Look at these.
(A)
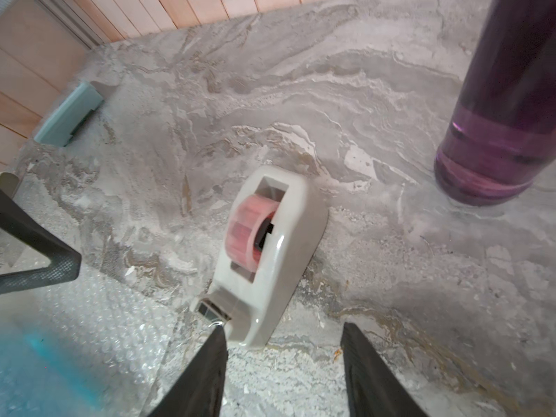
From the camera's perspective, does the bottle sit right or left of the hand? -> right
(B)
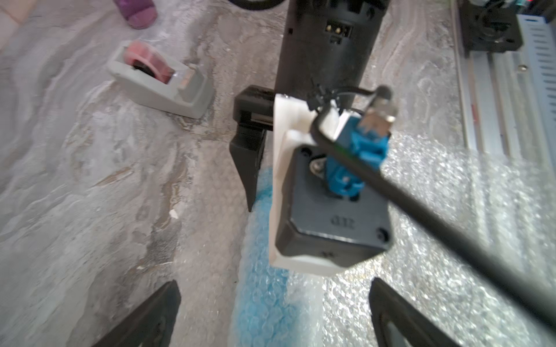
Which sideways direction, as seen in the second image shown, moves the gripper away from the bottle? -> right
